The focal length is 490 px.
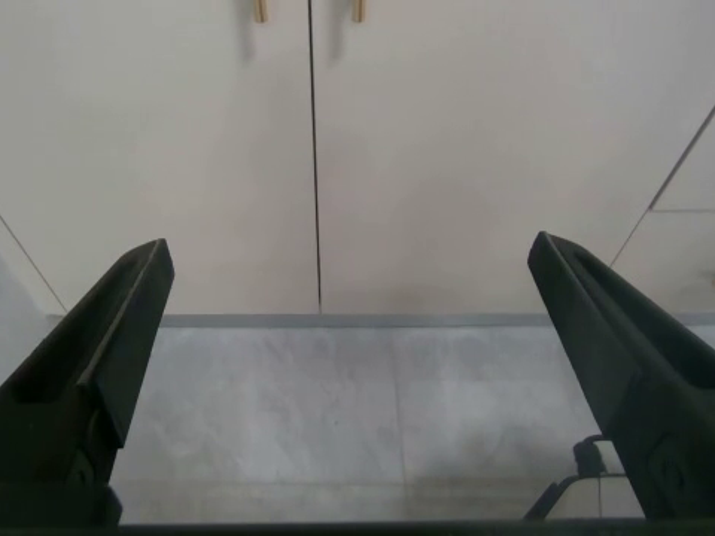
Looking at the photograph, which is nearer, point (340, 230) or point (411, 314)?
point (340, 230)

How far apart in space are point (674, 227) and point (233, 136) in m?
0.536

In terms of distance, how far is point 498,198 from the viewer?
56.8cm

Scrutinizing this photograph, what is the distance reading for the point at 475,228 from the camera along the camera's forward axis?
60.1 cm

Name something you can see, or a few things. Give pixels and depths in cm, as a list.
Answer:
- double cabinet doors [319, 164]: 51.8 cm
- grey floor tiles [319, 417]: 72.5 cm

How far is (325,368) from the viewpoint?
0.779 metres

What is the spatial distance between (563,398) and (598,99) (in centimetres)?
47.2

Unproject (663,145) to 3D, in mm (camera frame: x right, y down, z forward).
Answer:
(315, -127, 523)

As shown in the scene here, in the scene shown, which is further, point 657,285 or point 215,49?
point 657,285

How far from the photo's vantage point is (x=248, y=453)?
685 millimetres

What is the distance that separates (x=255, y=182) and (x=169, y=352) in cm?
39.6

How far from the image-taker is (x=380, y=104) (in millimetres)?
469

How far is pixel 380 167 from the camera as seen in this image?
526 millimetres

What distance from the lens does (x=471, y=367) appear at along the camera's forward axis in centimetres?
79.1

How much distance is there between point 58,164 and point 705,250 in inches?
31.24

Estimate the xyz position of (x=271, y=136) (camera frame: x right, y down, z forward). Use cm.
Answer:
(-8.9, -13.5, 48.8)

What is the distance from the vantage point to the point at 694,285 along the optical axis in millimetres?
706

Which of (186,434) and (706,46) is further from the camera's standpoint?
(186,434)
